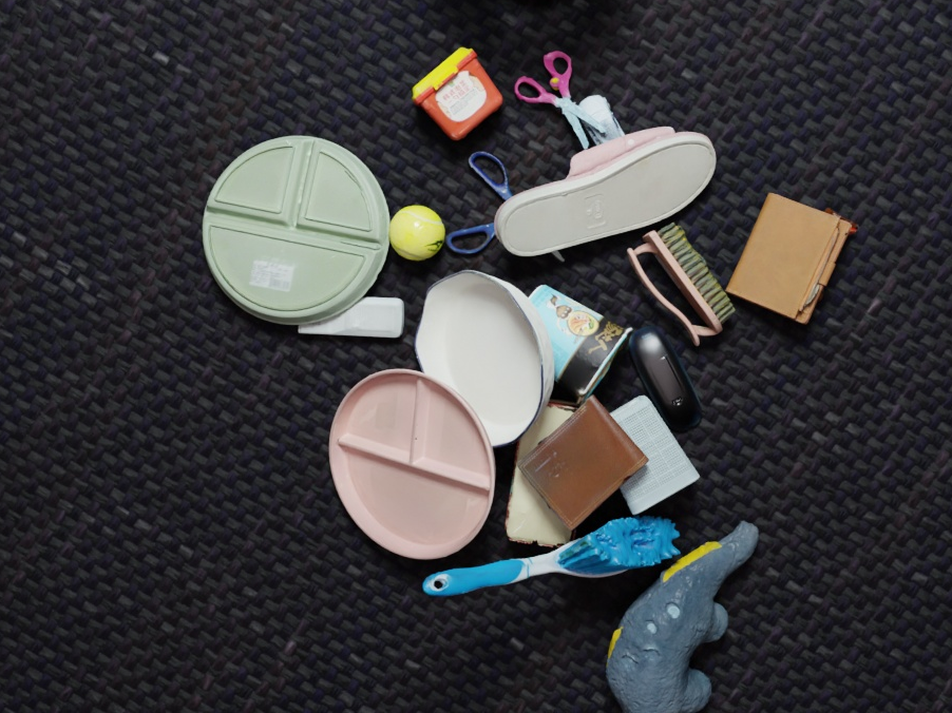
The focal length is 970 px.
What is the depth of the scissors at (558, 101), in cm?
114.5
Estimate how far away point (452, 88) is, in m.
1.09
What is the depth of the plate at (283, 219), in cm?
115.4
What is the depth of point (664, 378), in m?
1.16
